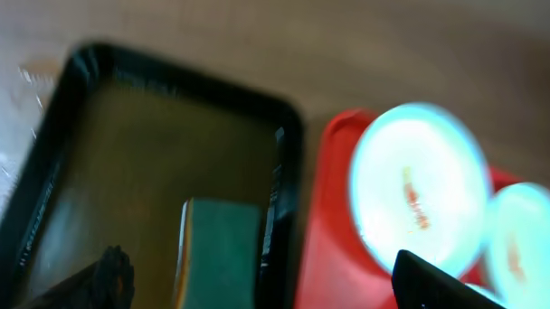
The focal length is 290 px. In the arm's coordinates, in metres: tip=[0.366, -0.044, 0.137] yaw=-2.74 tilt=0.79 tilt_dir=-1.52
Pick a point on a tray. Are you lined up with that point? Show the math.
Tray: pixel (158, 135)
Going straight down, the gripper lands at: (203, 254)
Offset right in the image ≈ -0.039 m
Offset up in the image ≈ 0.092 m
Image right, in the arm's axes = (cos(yaw), sin(yaw)) = (cos(-2.74), sin(-2.74)) = (-0.920, -0.391)
Image up, in the arm's axes = (-sin(yaw), cos(yaw)) = (0.391, -0.920)
Move = offset right · image right + offset up · image up = -0.039 · (-0.920, -0.391) + 0.092 · (0.391, -0.920) = (0.072, -0.069) m
New position = tip + move = (0.366, -0.044) + (0.072, -0.069) = (0.438, -0.113) m
Distance to move = √(0.072² + (-0.069)²) = 0.100 m
Lined up (within 0.02 m)? 0.100 ≥ 0.02, so no
